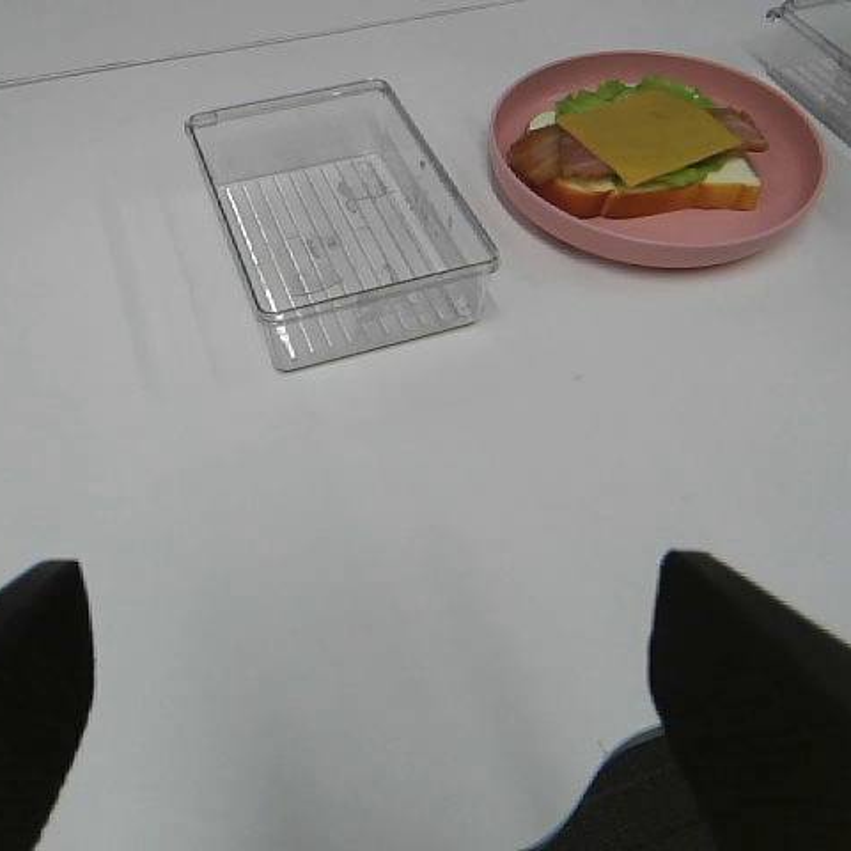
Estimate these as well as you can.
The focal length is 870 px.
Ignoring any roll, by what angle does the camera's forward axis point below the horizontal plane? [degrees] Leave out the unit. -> 52
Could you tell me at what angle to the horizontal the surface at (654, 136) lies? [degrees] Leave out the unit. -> 3
